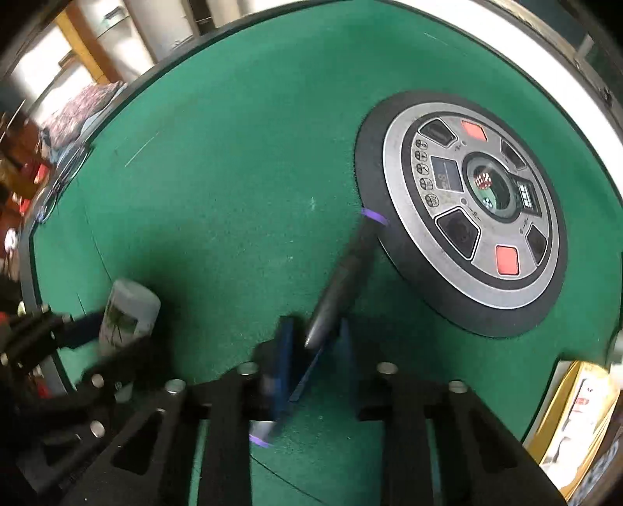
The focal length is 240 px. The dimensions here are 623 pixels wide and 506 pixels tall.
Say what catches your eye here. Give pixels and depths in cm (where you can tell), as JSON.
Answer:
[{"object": "dark pen", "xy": [347, 268], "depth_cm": 12.9}, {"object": "round dice console", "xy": [467, 202], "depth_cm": 15.1}, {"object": "yellow tray", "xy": [564, 408]}, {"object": "bottle", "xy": [128, 311], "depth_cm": 10.1}]

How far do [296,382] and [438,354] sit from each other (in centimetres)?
9.1

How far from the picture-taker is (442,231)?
14.6 centimetres

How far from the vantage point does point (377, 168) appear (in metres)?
0.158

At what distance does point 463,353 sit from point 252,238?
0.525ft

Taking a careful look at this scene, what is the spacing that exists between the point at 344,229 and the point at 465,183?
0.111m

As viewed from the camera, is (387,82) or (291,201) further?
(387,82)

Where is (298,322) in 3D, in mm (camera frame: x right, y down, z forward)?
(-8, 33, 133)

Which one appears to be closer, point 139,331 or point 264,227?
point 139,331

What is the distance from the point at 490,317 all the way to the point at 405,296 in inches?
2.84

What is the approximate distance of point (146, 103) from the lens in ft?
0.628

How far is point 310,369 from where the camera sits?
0.117 metres

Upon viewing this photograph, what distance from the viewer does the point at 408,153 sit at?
161 mm

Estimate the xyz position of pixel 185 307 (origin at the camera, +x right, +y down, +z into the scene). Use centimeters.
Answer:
(-8.3, 2.9, 13.9)

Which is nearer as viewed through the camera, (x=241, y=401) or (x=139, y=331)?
(x=241, y=401)

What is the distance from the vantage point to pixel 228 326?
5.37 inches

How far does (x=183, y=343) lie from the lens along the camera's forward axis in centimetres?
13.4

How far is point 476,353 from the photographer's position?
128 mm
